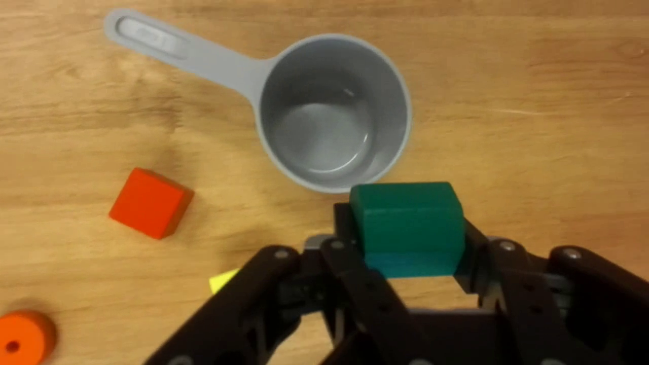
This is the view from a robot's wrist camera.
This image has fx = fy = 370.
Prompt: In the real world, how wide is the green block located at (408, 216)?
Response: 1.5 inches.

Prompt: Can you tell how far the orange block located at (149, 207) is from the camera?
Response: 8.5 inches.

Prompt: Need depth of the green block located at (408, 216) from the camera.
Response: 5.5 inches.

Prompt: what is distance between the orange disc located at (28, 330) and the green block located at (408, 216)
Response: 9.4 inches.

